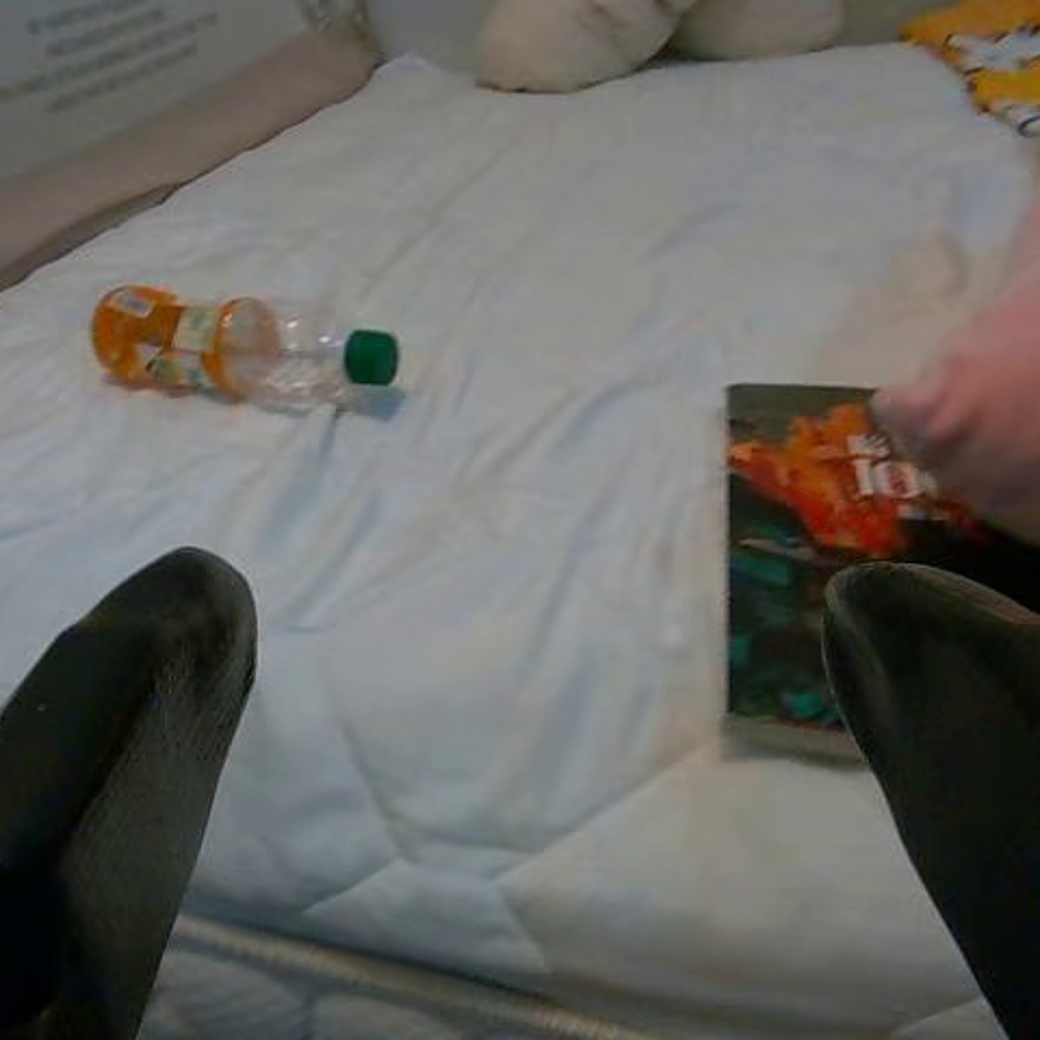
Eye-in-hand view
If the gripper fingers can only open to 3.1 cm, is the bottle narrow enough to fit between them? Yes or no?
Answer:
no
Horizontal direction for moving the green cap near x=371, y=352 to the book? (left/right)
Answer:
right
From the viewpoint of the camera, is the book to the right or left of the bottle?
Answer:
right
